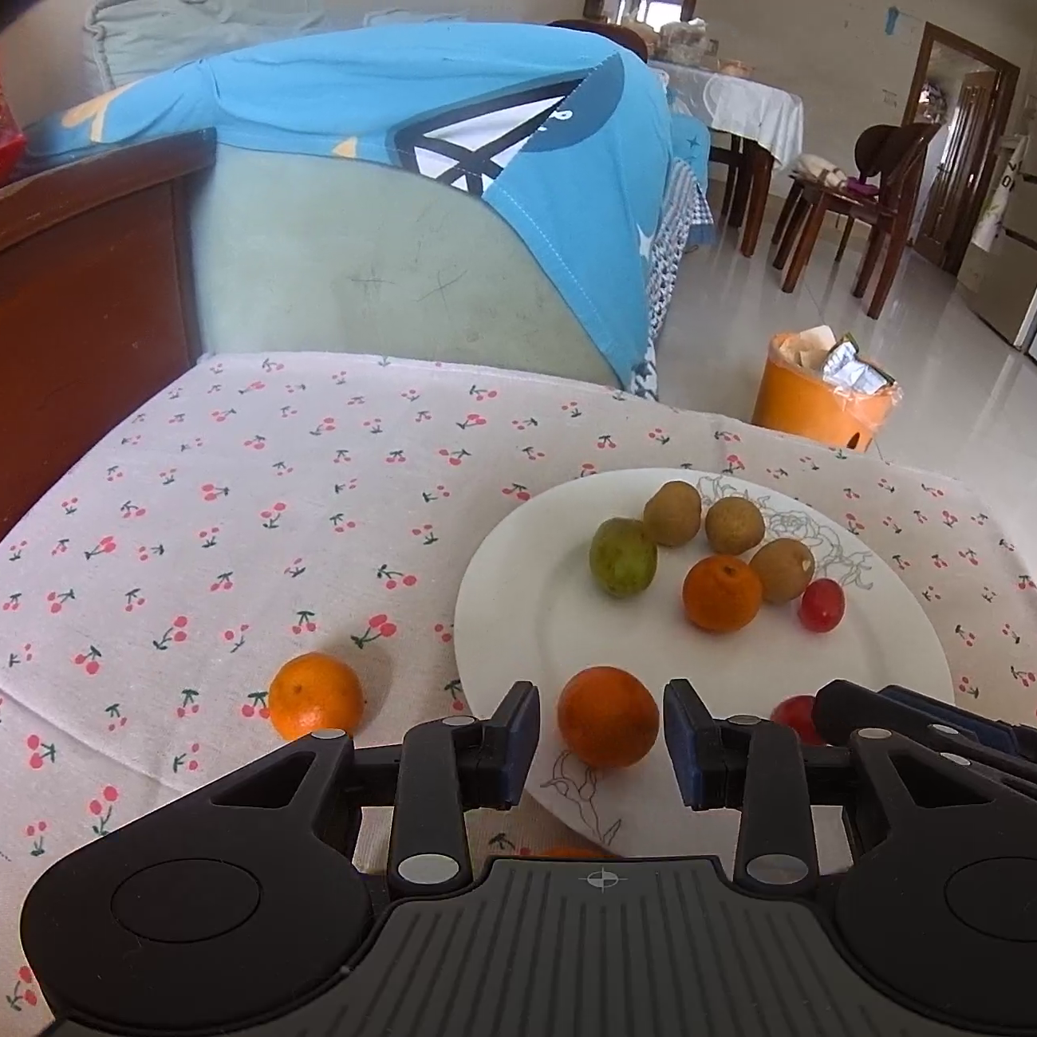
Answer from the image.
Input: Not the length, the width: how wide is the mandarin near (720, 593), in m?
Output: Roughly 0.033 m.
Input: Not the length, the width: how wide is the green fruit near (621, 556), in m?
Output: Roughly 0.027 m.
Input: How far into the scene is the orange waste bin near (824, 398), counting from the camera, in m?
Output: 0.700 m or so.
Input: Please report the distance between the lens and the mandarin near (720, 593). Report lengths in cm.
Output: Maybe 22.6 cm.
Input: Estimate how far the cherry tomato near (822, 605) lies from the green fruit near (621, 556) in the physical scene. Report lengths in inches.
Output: Straight line: 3.4 in.
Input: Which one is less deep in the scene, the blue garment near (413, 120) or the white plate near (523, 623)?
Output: Pretty sure it's the white plate.
